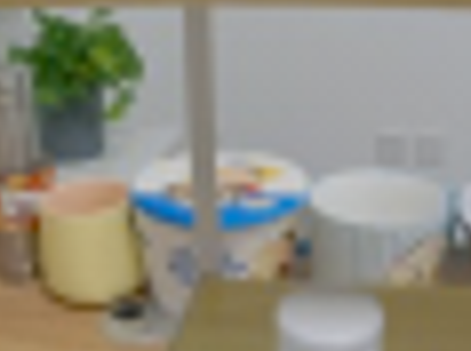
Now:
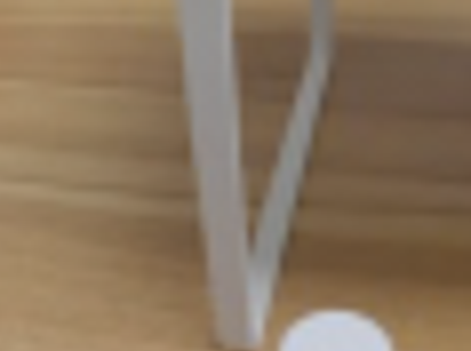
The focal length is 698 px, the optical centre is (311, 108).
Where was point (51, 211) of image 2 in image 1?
out of view
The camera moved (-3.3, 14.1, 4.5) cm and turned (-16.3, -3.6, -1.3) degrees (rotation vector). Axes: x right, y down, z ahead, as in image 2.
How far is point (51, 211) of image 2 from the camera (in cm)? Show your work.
Match in image 1: out of view, so can't triangulate
Estimated depth ≈ 27.7 cm
